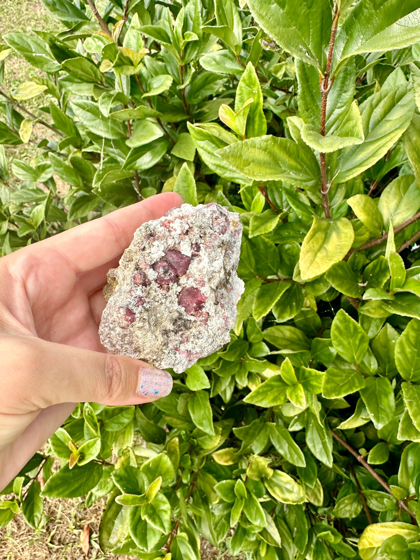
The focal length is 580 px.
Next, the distance between the brown stem @ (324, 99) and the yellowing leaf @ (325, 245). About 8.8 cm
Is the brown stem @ (324, 99) farther from the camera than the yellowing leaf @ (325, 245), or is it the other way around? The yellowing leaf
How far from the camera would you say the green leaf @ (378, 128) is? About 32.7 cm
Let me know the depth of the surface at (383, 9). About 26.0 cm
Which is at less depth: the surface at (225, 66) or the surface at (307, 177)? The surface at (307, 177)
depth from camera for the surface at (67, 384) About 32.6 cm
